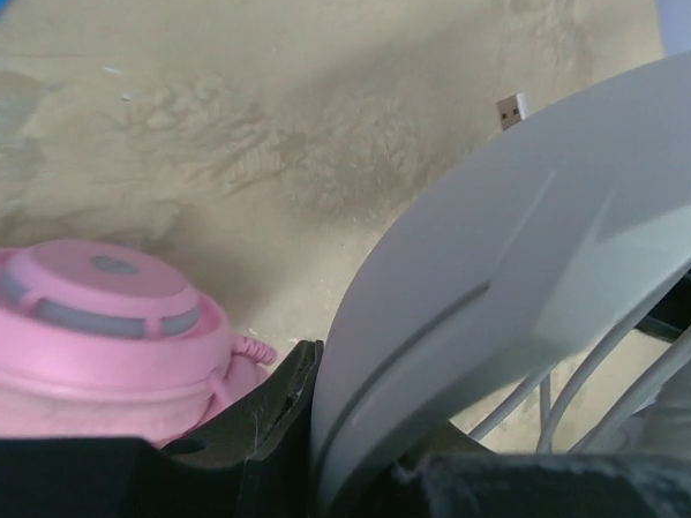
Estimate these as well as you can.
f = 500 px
Estimate how far from the lens point (633, 139) is. Round it. Spell it out. -> Seven centimetres.
Compute the depth of point (456, 246) in camera coordinates. Round it. Spell it out. -> Seven centimetres.
How much more remote from the camera is point (381, 24) than point (615, 480)? Round it. Spell it out. -> Twenty-seven centimetres.
What's the depth of point (560, 188) in this frame? Round it. Spell it out. -> Seven centimetres.
Between point (560, 188) and point (477, 368), how far is it? Round it. Spell it out. -> Three centimetres.
Tell me the distance from the camera to point (28, 375). Round it. Spell it out. -> Fifteen centimetres.
How far away does point (477, 368) sit from the point where this was shot? Round it. Spell it out. -> Six centimetres.
